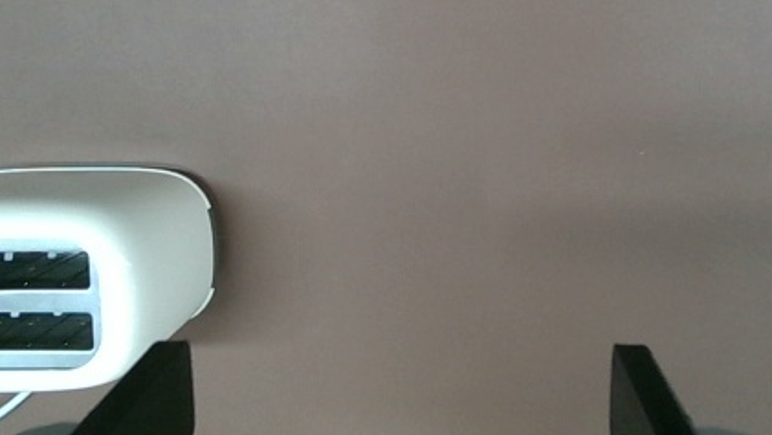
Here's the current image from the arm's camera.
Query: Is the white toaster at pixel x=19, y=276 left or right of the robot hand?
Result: left
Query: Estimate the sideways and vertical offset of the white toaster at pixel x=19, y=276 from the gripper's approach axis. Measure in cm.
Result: left by 29.3 cm; down by 7.9 cm
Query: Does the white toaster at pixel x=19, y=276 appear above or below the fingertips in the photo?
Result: above
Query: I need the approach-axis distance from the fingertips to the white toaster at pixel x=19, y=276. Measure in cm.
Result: 33.0 cm
